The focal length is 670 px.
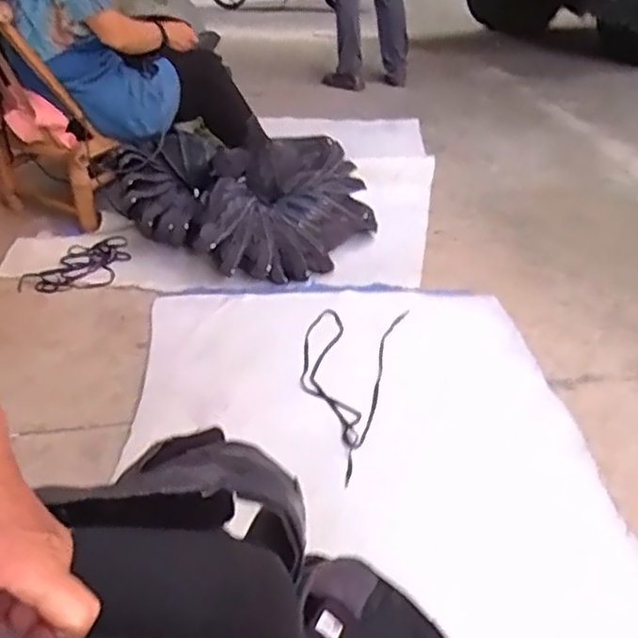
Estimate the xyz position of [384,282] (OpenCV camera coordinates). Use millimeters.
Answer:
(155, -86, 1577)

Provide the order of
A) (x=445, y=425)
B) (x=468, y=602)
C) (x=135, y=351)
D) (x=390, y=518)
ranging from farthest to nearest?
(x=135, y=351) > (x=445, y=425) > (x=390, y=518) > (x=468, y=602)

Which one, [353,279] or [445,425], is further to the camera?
[353,279]

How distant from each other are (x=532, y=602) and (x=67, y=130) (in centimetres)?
150.4

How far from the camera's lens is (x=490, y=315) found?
1.472 meters

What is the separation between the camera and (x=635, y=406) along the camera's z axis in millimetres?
1228

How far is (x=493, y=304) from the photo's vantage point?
4.957ft

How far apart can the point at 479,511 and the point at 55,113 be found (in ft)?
4.567

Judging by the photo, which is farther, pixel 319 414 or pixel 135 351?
pixel 135 351

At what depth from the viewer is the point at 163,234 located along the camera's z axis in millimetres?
1744

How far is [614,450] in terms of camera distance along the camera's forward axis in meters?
1.135

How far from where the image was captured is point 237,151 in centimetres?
168.7

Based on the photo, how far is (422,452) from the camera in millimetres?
1106

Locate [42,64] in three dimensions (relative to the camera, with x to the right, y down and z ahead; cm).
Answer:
(-66.0, -60.9, 159.5)

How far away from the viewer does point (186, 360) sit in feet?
4.537

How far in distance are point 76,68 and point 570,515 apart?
1.544 m

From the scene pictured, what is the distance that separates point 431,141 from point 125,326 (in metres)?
1.547

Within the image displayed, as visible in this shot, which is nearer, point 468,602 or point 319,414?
point 468,602

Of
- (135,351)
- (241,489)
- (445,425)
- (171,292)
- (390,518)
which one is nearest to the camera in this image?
(241,489)

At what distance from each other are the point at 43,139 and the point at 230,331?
0.763 meters

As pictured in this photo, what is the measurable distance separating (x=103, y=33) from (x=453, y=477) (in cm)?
126.3

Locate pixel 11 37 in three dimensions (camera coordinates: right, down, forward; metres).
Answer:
(-0.693, -0.636, 1.506)

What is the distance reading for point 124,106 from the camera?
175.3 cm
